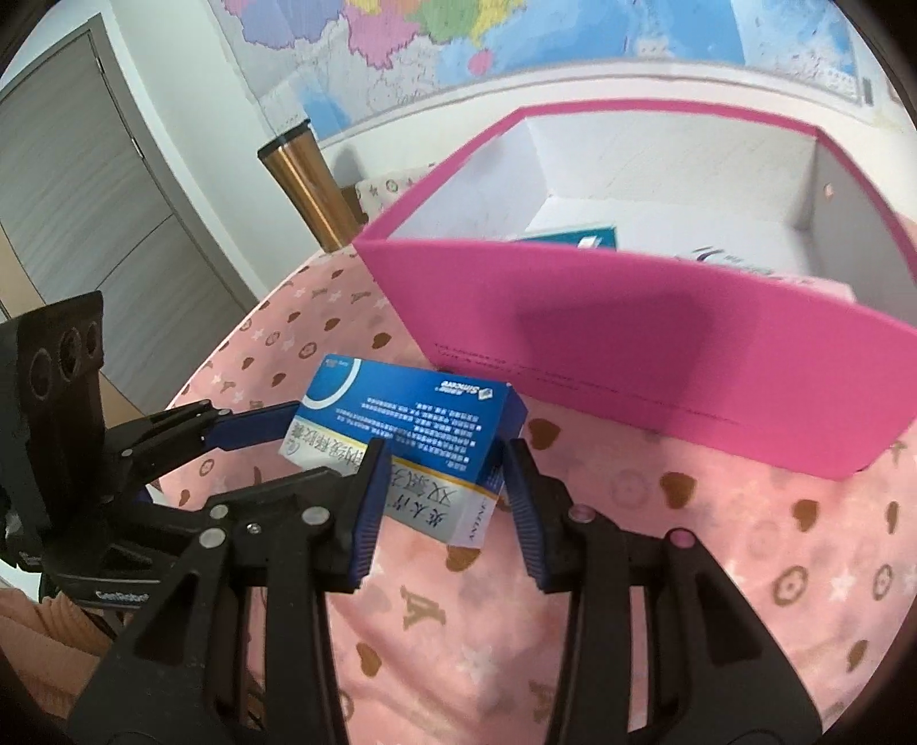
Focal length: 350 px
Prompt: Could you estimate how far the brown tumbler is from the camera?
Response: about 38 centimeters

